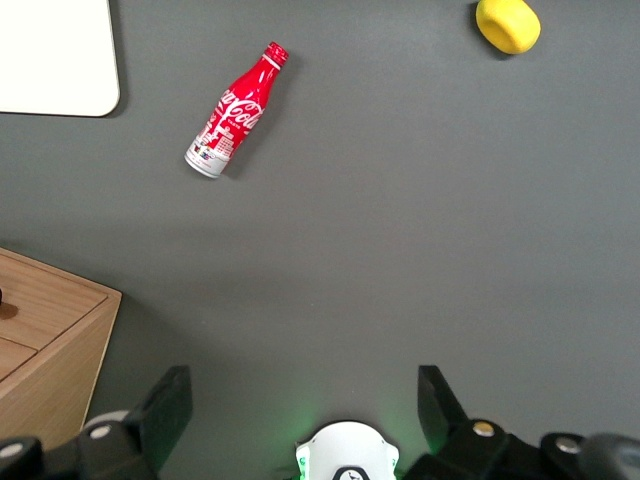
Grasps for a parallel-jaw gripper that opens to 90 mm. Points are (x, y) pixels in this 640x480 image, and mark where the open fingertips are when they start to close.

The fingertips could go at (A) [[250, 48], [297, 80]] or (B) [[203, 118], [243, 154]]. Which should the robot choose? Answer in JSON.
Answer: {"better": "B", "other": "off_balance"}

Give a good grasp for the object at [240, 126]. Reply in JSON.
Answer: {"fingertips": [[218, 92], [263, 127]]}

